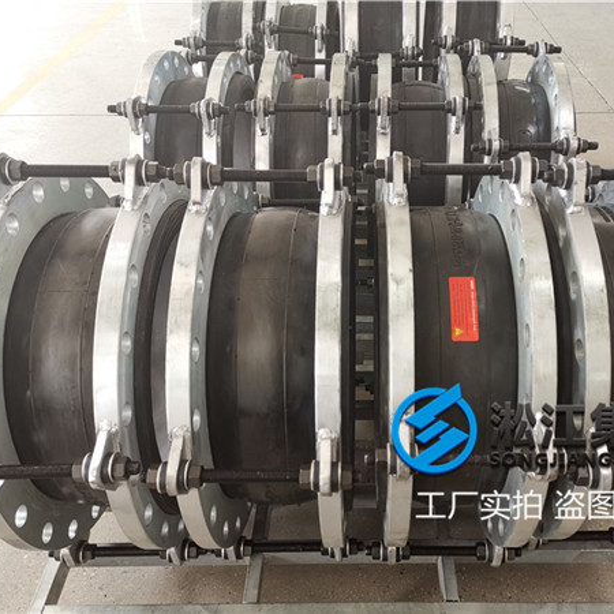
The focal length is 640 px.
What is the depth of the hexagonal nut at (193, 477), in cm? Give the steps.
Edges: (190, 461), (190, 489)
True size ≈ 3.8 cm
Size in the image = 489 - 461 = 28 px
Depth = focal length * true size / size in the image = 640 * 3.8 / 28 = 86.9 cm
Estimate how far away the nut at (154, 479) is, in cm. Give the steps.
Edges: (158, 466), (159, 492)
True size ≈ 3.7 cm
Size in the image = sqrt((159 - 158)^2 + (492 - 466)^2) = 26 px
Depth = focal length * true size / size in the image = 640 * 3.7 / 26 = 91.1 cm
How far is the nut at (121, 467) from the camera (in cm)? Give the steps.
Edges: (118, 453), (118, 482)
True size ≈ 3.9 cm
Size in the image = 482 - 453 = 29 px
Depth = focal length * true size / size in the image = 640 * 3.9 / 29 = 86.1 cm
